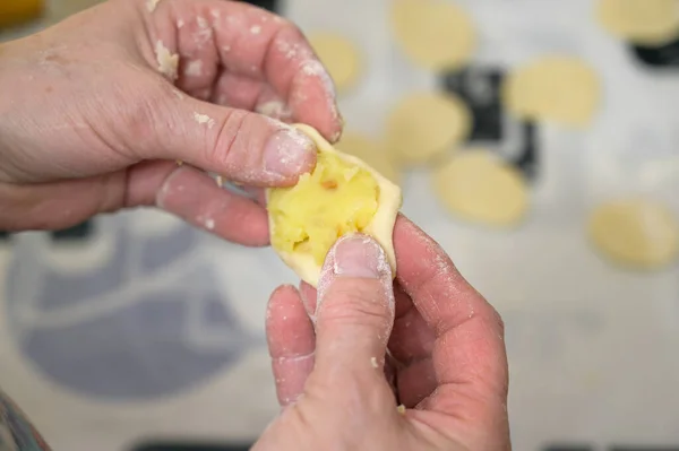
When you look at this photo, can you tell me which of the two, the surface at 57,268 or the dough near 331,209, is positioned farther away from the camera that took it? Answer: surface at 57,268
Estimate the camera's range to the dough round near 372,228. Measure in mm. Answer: 328
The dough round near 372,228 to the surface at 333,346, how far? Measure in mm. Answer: 55
